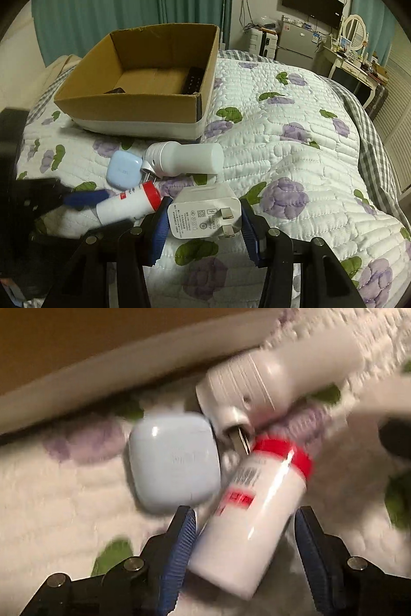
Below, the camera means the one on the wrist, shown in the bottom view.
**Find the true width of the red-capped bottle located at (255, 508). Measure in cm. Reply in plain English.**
Probably around 3.0 cm.

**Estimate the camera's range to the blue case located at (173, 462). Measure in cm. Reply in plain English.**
It's about 11.7 cm away.

